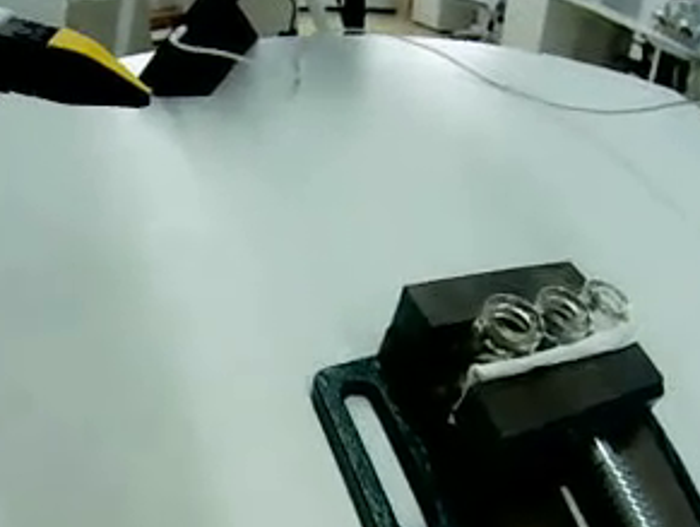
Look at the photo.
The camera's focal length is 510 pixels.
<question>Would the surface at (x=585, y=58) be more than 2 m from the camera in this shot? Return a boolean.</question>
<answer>true</answer>
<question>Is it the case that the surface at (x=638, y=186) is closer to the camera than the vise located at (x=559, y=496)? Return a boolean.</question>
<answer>false</answer>
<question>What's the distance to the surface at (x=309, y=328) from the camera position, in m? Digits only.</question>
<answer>0.204</answer>
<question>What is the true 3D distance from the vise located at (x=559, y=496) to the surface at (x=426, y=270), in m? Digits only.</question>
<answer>0.131</answer>
